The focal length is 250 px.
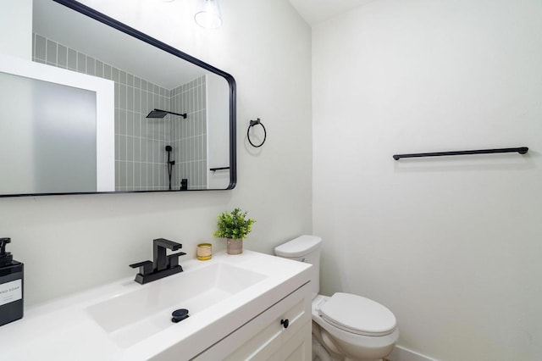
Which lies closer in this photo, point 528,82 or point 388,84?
point 528,82

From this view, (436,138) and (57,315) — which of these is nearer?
(57,315)

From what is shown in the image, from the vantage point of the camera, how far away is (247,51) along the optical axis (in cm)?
140

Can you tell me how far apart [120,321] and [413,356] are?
1.74m

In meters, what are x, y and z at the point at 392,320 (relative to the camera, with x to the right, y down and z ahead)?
(0.64, 0.74, 1.31)

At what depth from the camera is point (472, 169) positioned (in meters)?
1.44

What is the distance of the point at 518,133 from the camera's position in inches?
52.4

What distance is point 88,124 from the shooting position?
789 millimetres

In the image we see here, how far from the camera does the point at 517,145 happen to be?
1.33 metres

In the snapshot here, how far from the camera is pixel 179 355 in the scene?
1.74 ft

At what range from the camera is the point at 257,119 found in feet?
4.62

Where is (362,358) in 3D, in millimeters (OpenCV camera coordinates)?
(479, 937, 1302)

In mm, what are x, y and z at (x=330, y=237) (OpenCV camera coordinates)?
(467, 447, 1936)

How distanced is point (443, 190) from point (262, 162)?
44.3 inches

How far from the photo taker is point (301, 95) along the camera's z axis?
190 cm

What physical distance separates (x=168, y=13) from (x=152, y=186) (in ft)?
2.32

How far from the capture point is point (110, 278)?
2.72 feet

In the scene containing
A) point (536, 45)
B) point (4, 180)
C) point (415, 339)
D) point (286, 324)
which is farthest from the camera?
point (415, 339)

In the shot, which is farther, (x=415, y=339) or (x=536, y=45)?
(x=415, y=339)

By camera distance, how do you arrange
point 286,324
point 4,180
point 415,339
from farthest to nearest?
point 415,339, point 286,324, point 4,180

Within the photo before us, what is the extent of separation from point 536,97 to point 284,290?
1627 millimetres

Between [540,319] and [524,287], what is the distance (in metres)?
0.16

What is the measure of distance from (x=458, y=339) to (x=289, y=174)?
55.8 inches
